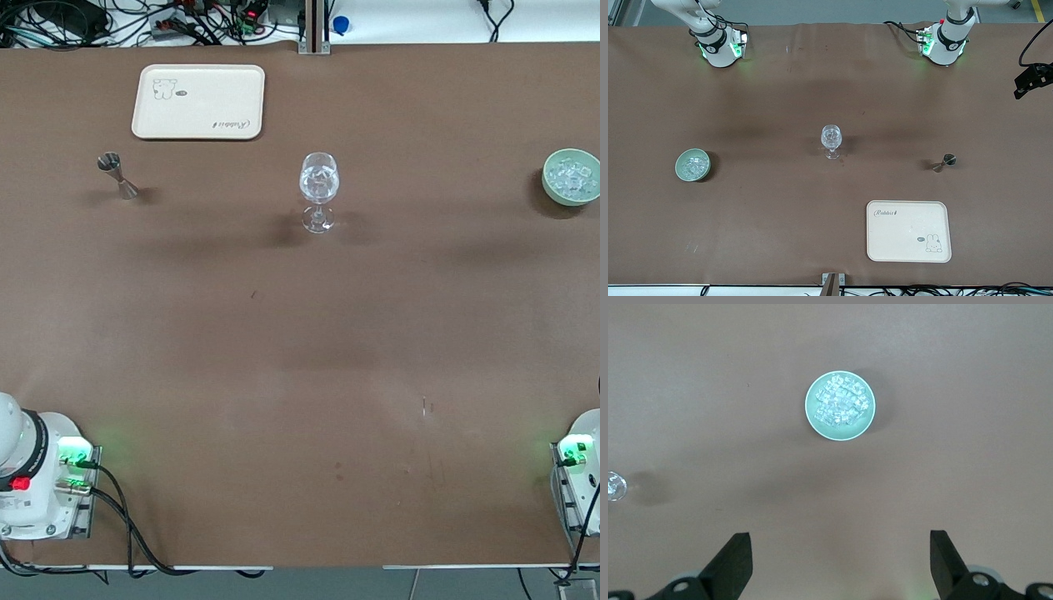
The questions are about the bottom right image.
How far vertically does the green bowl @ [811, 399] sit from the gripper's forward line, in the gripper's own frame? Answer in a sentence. From the hand camera's perspective, the green bowl @ [811, 399] is offset from the gripper centerline by 6.3 centimetres up.
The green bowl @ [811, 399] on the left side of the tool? yep
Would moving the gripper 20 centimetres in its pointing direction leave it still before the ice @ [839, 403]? yep
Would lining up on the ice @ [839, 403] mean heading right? nope
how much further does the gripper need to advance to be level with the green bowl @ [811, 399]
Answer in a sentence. Along where the gripper points, the separation between its tips and the green bowl @ [811, 399] is 43.6 centimetres.
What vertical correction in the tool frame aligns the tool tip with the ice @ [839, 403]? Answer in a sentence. To line the gripper up with the ice @ [839, 403] in its own frame, it must move 5.4 centimetres up.
